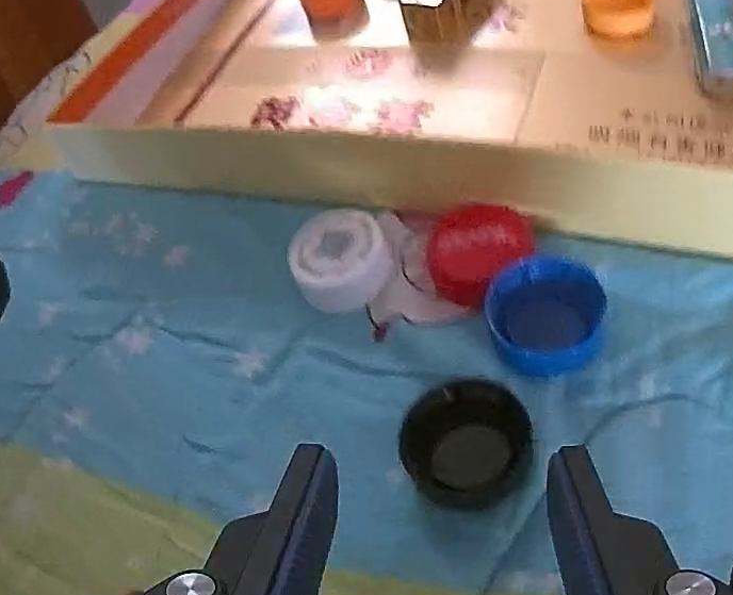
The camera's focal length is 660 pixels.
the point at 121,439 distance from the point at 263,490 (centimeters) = 5.1
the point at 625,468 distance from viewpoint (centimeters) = 13.9
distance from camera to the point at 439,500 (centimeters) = 14.1
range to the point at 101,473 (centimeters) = 17.7
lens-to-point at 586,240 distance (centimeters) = 18.0
